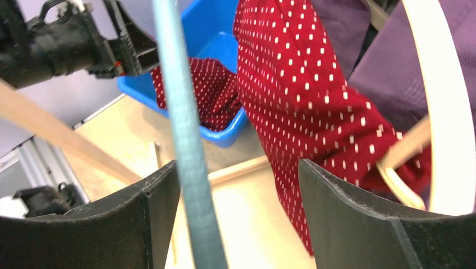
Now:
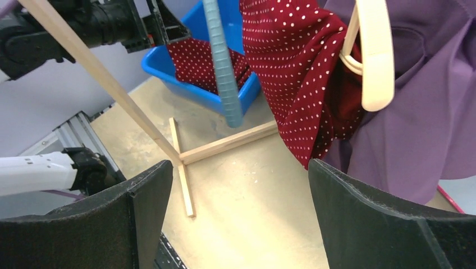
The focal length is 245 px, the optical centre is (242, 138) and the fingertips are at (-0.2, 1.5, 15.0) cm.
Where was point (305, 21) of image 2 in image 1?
[329, 106]
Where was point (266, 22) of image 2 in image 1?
[271, 83]
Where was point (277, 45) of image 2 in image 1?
[283, 112]
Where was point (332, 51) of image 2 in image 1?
[368, 160]
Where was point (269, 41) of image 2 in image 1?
[273, 104]
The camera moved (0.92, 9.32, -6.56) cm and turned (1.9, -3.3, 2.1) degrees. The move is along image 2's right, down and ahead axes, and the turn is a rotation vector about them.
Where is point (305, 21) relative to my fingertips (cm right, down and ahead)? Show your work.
In image 1: (329, 106)
Lens distortion: small
Corrected for the turn = (329, 106) rotated by (-1.9, 3.3, -2.1) degrees = (344, 110)
Parallax in y = 110 - 21 = 89 px
Pixels from centre = 110 - 138 = -28 px
Depth = (focal length * move down - pixels from centre * move ahead) / parallax = (245 * 9.32 - (-28) * (-6.56)) / 89 = (2283.4 - 183.68) / 89 = 2099.72 / 89 = 23.6 cm
Right of the camera = (x - centre x) * depth / focal length = (305 - 242) * 23.6 / 245 = 6.1 cm
Down from the camera = (y - centre y) * depth / focal length = (21 - 138) * 23.6 / 245 = -11.3 cm
From the fingertips = (right, down, depth) - fingertips = (6.1, -11.3, 23.6) - (-0.2, 1.5, 15.0) = (6.3, -12.8, 8.6) cm
Would the fingertips close on that exact spot? no
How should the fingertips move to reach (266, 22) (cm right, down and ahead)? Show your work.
In image 1: (271, 83)
Lens distortion: small
Corrected for the turn = (271, 83) rotated by (-1.9, 3.3, -2.1) degrees = (283, 90)
Parallax in y = 90 - 22 = 68 px
Pixels from centre = 90 - 138 = -48 px
Depth = (focal length * move down - pixels from centre * move ahead) / parallax = (245 * 9.32 - (-48) * (-6.56)) / 68 = (2283.4 - 314.88) / 68 = 1968.52 / 68 = 28.9 cm
Right of the camera ≈ 2.9 cm
Down from the camera ≈ -13.8 cm
From the fingertips = (right, down, depth) - fingertips = (2.9, -13.8, 28.9) - (-0.2, 1.5, 15.0) = (3.1, -15.3, 13.9) cm
Would the fingertips close on that exact spot? no
